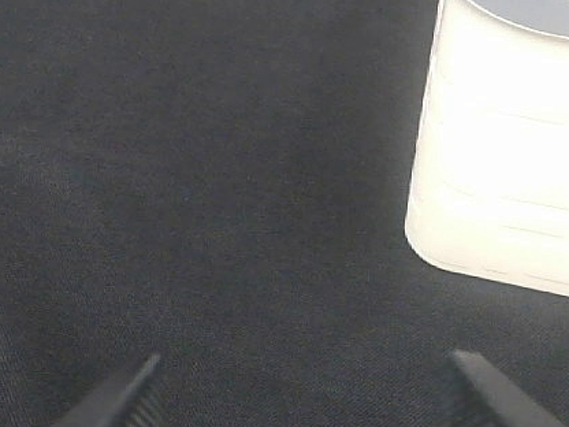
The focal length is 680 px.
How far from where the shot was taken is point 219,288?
1.382ft

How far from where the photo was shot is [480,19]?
0.985 feet

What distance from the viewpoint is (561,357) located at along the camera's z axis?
0.405 metres

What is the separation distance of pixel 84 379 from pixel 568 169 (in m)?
0.279

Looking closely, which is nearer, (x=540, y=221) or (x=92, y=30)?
(x=540, y=221)

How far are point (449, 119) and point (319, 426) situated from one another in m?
0.177

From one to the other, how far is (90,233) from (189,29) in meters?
0.225

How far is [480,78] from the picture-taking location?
0.321 metres

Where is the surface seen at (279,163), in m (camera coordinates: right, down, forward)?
(-0.003, -0.036, 0.493)

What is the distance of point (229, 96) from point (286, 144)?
6.7 centimetres

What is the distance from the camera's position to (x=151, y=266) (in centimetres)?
42.8

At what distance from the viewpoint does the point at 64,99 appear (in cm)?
52.0

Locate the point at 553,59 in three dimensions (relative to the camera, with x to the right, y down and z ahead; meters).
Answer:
(0.117, -0.067, 0.299)

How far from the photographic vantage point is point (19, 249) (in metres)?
0.430

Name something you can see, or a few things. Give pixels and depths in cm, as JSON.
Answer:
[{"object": "white bin", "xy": [561, 181], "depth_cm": 35.4}]

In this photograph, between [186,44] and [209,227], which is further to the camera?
[186,44]

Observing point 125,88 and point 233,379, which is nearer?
point 233,379

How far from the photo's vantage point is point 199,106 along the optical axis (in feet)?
1.724
